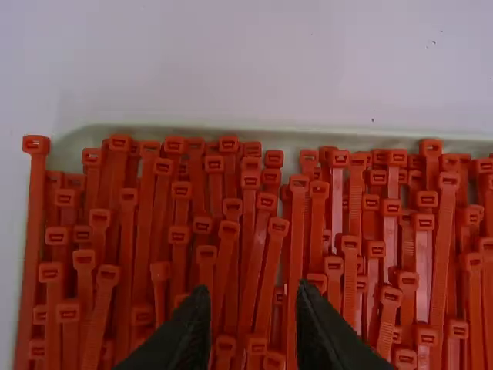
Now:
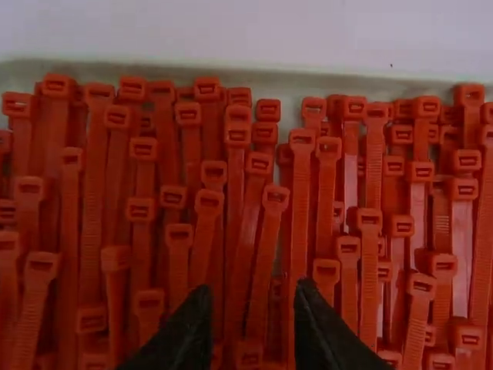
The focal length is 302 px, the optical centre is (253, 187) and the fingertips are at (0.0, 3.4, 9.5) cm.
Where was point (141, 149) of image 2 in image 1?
[179, 190]
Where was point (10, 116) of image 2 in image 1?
[86, 164]
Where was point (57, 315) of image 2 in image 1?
[117, 312]
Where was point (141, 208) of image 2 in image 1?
[179, 234]
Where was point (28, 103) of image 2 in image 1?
[99, 156]
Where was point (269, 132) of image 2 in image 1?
[274, 177]
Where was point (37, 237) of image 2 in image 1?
[104, 254]
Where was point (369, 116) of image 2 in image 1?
[351, 164]
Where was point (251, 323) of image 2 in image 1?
[258, 322]
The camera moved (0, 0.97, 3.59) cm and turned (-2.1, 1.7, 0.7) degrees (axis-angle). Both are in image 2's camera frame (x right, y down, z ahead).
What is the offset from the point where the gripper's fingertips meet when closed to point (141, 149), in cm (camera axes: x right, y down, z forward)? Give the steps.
Match in image 1: (179, 190)
Lens distortion: small
Corrected for the turn = (179, 190) rotated by (2.1, -1.7, -0.7) degrees = (169, 180)
Shift in y = 180 - 149 = 31 px
Pixels from centre = 180 - 187 = -7 px
Depth = (focal length * move down - pixels from centre * move ahead) / shift = (302 * 0.97 - (-7) * 3.59) / 31 = (292.94 - (-25.13)) / 31 = 318.07 / 31 = 10.3 cm
Right of the camera = (x - centre x) * depth / focal length = (141 - 253) * 10.3 / 302 = -3.8 cm
Down from the camera = (y - centre y) * depth / focal length = (149 - 187) * 10.3 / 302 = -1.3 cm
From the fingertips = (right, down, depth) - fingertips = (-3.8, -1.3, 10.3) - (0.0, 3.4, 9.5) = (-3.8, -4.7, 0.8) cm
Between the fingers? no
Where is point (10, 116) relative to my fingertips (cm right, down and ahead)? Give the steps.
Match in image 1: (86, 164)
Lens distortion: small
Corrected for the turn = (86, 164) rotated by (2.1, -1.7, -0.7) degrees = (73, 154)
Shift in x = 73 - 10 = 63 px
Pixels from centre = 73 - 253 = -180 px
Depth = (focal length * move right - pixels from centre * move ahead) / shift = (302 * 0 - (-180) * 3.59) / 63 = (0 - (-646.2)) / 63 = 646.2 / 63 = 10.3 cm
Right of the camera = (x - centre x) * depth / focal length = (10 - 253) * 10.3 / 302 = -8.3 cm
Down from the camera = (y - centre y) * depth / focal length = (116 - 187) * 10.3 / 302 = -2.4 cm
From the fingertips = (right, down, depth) - fingertips = (-8.3, -2.4, 10.3) - (0.0, 3.4, 9.5) = (-8.3, -5.8, 0.8) cm
Between the fingers? no
